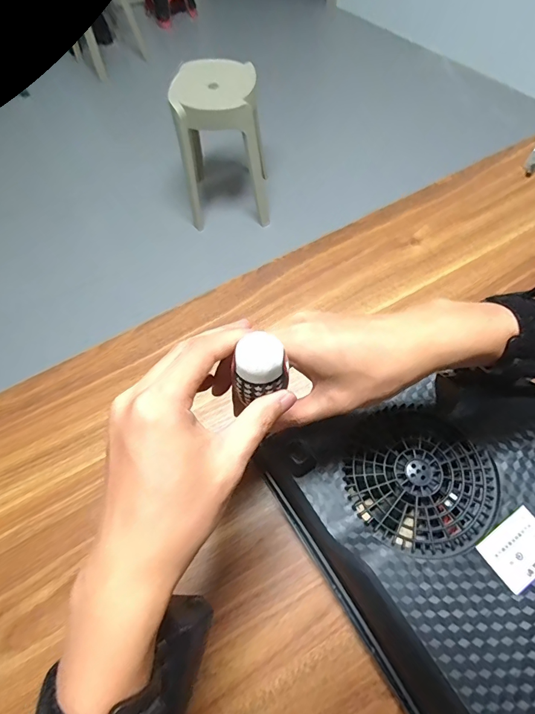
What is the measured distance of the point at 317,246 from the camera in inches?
20.74

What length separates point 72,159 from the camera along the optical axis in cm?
222.9

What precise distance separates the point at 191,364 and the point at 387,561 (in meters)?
0.23

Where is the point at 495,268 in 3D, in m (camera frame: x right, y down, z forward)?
(0.284, -0.110, 0.497)

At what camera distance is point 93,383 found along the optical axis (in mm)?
453

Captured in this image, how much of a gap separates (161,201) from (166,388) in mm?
2536

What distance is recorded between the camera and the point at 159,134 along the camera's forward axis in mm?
2282

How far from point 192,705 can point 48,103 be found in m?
2.57

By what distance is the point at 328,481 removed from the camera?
1.156 feet

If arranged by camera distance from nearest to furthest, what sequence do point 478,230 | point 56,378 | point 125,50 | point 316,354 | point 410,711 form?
1. point 316,354
2. point 410,711
3. point 56,378
4. point 478,230
5. point 125,50

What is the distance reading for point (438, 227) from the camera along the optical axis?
0.53 m

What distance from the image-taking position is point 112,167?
2.32 meters

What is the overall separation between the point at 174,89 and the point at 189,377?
1290mm

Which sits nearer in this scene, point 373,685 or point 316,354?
point 316,354

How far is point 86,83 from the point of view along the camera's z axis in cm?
206.2

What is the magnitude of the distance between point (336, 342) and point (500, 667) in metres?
0.26

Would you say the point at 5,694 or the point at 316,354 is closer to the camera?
the point at 316,354

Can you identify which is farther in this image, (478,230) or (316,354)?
(478,230)

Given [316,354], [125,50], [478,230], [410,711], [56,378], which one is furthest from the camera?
[125,50]

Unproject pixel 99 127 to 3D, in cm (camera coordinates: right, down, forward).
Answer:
(-92.2, -126.1, 219.5)

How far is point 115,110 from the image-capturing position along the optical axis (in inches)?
85.74

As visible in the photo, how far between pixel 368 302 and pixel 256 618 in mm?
346

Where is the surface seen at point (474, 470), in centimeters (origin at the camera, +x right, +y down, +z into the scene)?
(17.9, 9.7, 34.3)
